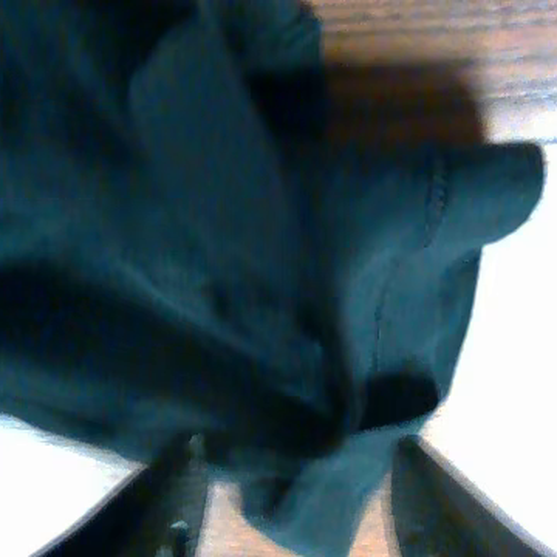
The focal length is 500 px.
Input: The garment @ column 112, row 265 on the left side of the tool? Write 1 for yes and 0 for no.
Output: 1
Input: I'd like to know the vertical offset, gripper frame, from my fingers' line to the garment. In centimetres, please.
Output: Up 1.7 cm.
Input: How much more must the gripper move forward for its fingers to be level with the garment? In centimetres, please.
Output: 5.4 cm.
